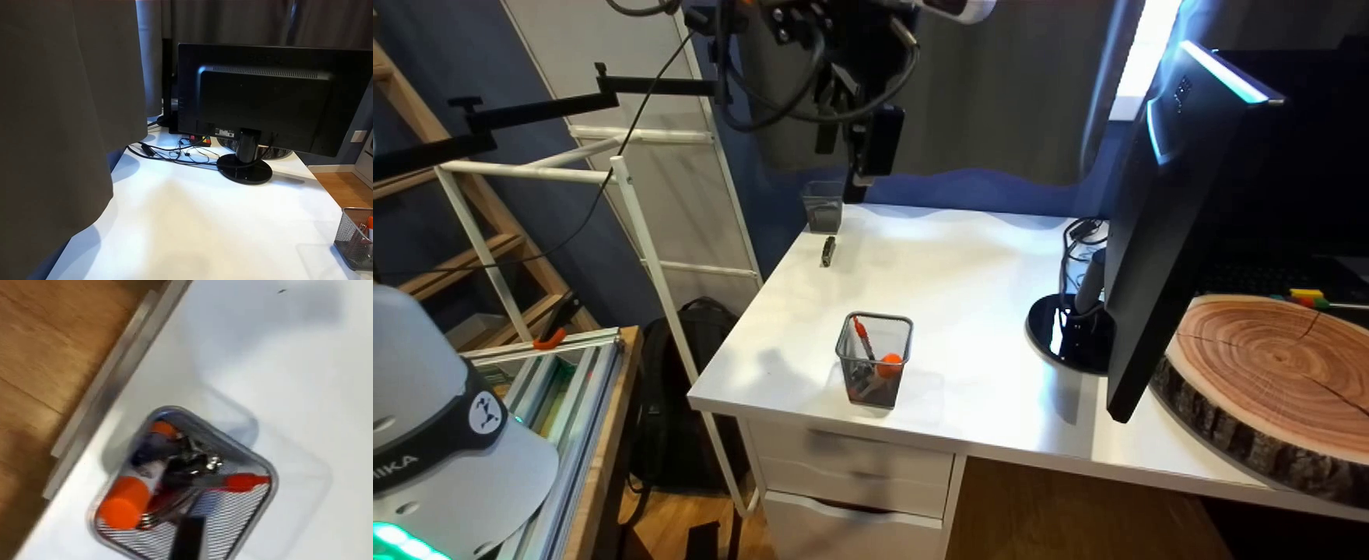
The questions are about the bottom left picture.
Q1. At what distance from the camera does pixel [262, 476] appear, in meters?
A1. Looks like 0.392 m.

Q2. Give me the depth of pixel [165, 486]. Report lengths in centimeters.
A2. About 43.5 cm.

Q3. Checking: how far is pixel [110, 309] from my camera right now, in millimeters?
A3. The depth is 1191 mm.

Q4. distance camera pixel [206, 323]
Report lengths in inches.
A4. Pixel [206, 323] sits about 18.7 in away.

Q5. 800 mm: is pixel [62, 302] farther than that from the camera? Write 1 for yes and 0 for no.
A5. 1

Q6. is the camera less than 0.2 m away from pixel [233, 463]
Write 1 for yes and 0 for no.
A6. 0

